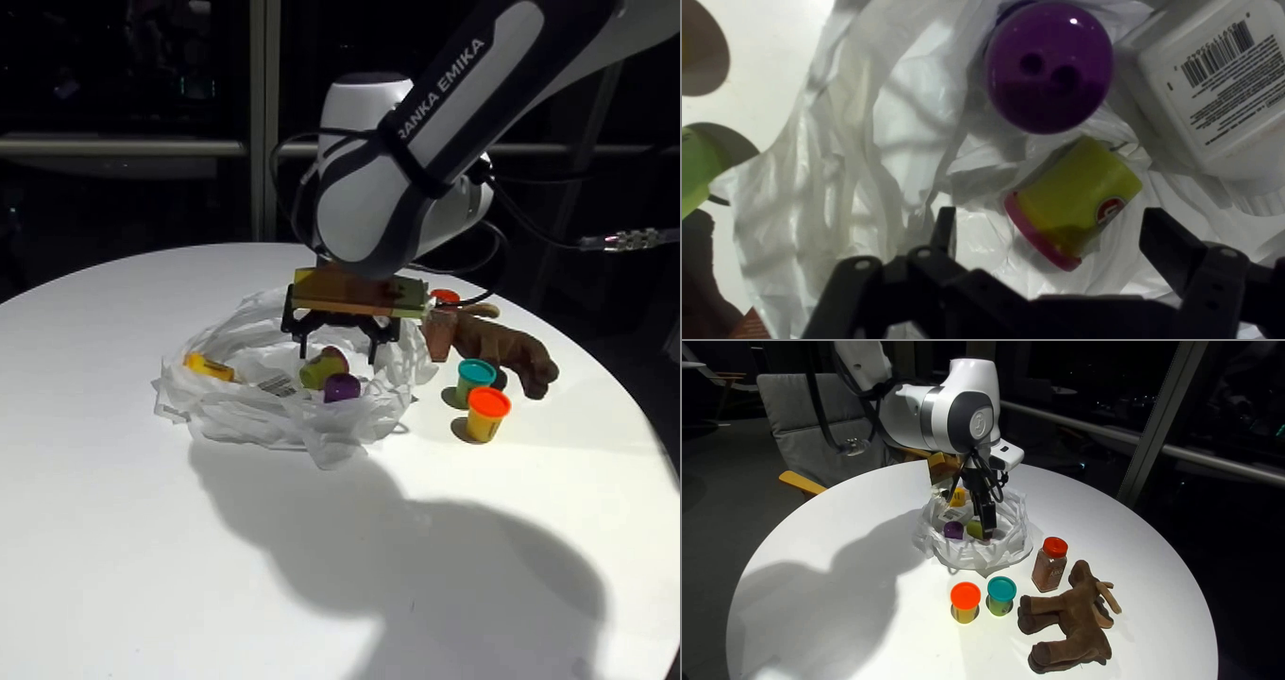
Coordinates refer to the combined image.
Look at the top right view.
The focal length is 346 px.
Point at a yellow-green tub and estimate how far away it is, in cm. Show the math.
Position in the image: (1075, 197)
Opposite edges: (1030, 243), (1117, 155)
Size in pixels = √((1117 - 1030)² + (243 - 155)²) = 124 px
True size ≈ 5.6 cm
Distance = focal length · true size / size in pixels = 346 · 5.6 / 124 = 15.6 cm
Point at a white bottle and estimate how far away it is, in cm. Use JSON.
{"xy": [1223, 94], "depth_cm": 14.3}
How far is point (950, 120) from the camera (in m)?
0.143
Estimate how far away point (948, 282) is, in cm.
9.3
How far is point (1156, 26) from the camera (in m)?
0.144
